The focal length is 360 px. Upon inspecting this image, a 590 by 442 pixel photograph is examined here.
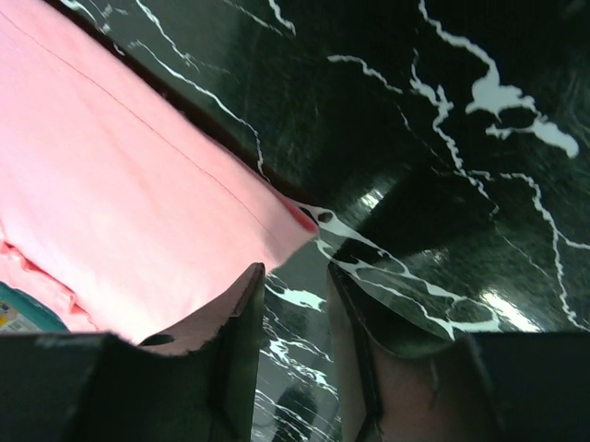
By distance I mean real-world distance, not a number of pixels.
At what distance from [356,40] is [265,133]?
0.042 m

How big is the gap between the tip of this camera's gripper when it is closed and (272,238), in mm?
18

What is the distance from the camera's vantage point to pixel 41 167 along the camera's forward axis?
0.719 feet

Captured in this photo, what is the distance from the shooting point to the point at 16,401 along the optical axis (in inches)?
1.21

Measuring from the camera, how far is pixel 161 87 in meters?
0.123

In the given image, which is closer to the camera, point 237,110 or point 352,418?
point 352,418

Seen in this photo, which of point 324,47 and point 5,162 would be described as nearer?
point 324,47

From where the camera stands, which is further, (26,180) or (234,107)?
(26,180)

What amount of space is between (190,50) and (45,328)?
2.742ft

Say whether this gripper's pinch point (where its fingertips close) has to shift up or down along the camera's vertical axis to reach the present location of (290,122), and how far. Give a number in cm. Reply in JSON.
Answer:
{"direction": "up", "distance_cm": 5.0}

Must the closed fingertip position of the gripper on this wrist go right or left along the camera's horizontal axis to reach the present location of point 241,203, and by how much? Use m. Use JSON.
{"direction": "left", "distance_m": 0.021}

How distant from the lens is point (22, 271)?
1.476 ft

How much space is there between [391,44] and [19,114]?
19.7 centimetres

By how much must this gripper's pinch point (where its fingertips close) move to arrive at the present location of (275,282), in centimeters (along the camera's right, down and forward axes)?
(-1.0, 0.9, 3.2)

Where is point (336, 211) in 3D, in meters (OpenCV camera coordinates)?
(0.013, -0.005, 0.125)

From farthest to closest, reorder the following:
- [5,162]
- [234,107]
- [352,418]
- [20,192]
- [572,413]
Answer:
[20,192]
[5,162]
[234,107]
[352,418]
[572,413]

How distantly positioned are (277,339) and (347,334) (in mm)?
151

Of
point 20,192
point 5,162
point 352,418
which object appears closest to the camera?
point 352,418

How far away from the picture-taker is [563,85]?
70 millimetres

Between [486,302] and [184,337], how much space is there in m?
0.099

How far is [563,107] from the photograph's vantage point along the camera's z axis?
7.3 centimetres

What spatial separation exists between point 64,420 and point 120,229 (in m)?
0.221

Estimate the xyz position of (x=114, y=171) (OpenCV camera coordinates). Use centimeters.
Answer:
(-9.2, -2.7, 18.0)

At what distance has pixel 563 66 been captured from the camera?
0.224 ft

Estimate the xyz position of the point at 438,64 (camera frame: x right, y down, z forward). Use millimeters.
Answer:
(31, -35, 78)

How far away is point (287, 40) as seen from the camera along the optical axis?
0.091 meters

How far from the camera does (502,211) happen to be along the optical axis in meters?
0.095
